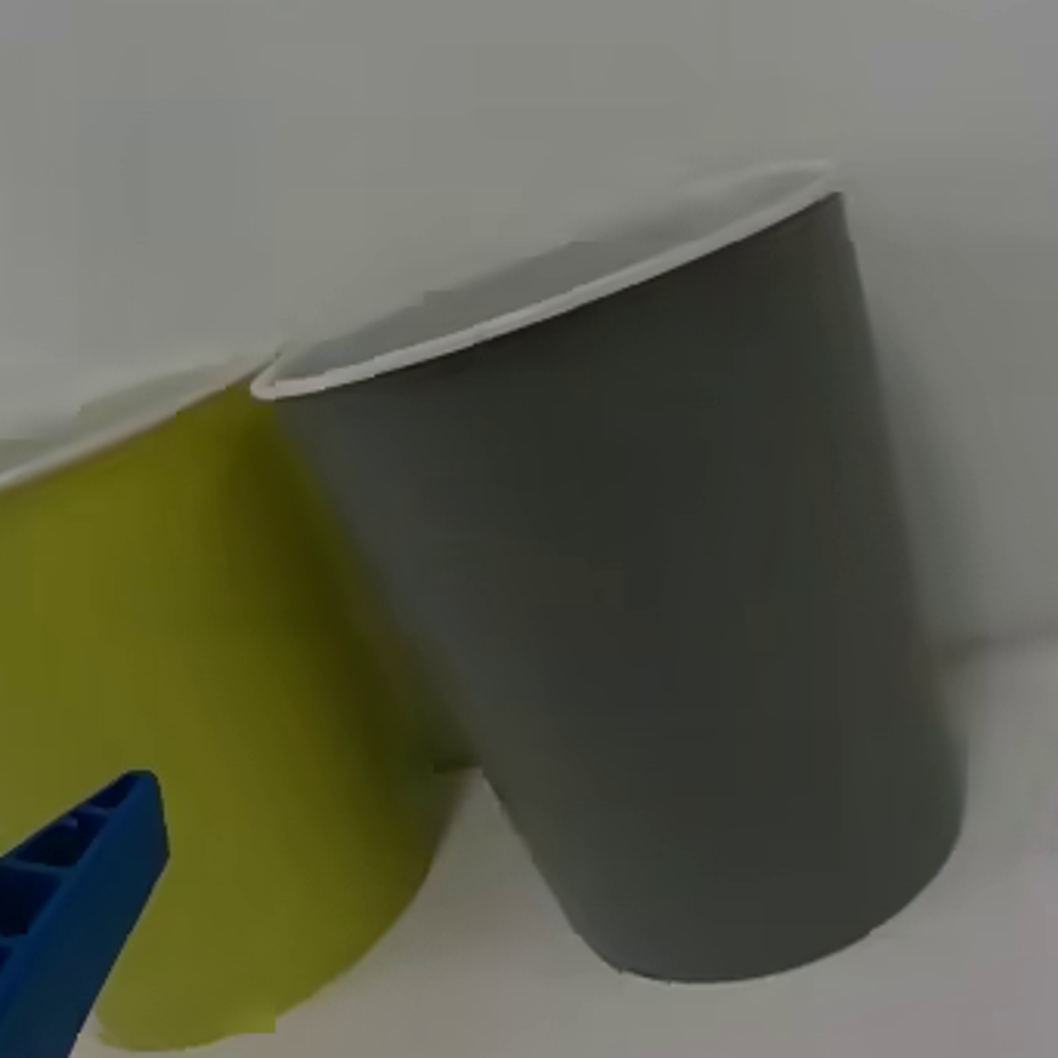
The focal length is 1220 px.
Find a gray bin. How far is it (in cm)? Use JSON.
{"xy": [660, 546], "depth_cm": 33.0}
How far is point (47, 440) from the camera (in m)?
0.563
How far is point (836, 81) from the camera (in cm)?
45.2
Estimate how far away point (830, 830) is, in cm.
37.1
